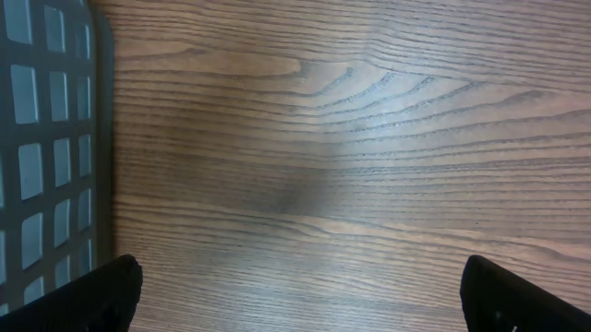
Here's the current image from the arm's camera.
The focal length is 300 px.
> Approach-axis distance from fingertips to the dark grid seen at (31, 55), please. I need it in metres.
0.076 metres
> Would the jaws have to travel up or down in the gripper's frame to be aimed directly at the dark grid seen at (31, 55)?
up
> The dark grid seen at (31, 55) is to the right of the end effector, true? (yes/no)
no
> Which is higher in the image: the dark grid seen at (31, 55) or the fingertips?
the dark grid seen at (31, 55)
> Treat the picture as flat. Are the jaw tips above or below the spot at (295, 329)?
above
